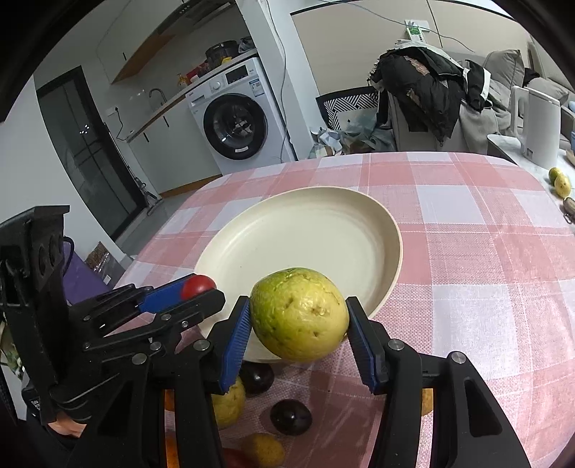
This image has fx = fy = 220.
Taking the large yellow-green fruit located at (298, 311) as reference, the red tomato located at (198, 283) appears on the left side in the photo.
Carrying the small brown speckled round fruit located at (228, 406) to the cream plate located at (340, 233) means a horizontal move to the right in the frame.
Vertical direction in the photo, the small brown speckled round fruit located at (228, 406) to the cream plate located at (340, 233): up.
